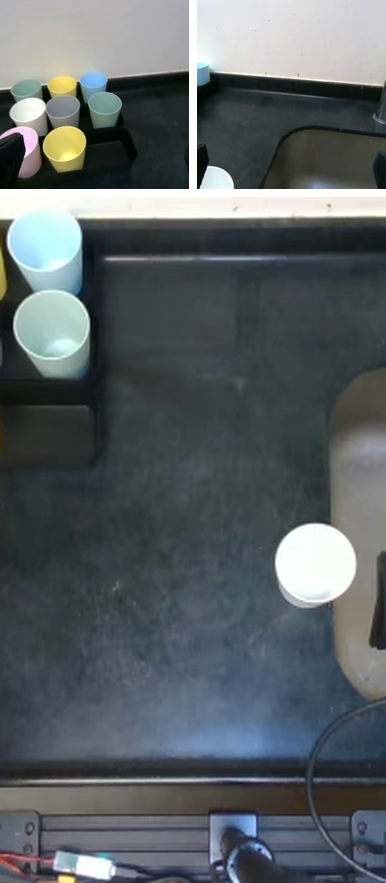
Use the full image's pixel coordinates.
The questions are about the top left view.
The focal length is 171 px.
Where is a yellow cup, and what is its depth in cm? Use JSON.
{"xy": [64, 149], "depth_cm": 35.2}
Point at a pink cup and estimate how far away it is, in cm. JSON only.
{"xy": [31, 154], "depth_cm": 29.2}
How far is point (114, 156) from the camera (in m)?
0.376
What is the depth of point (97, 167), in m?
0.312
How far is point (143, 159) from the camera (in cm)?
37.3
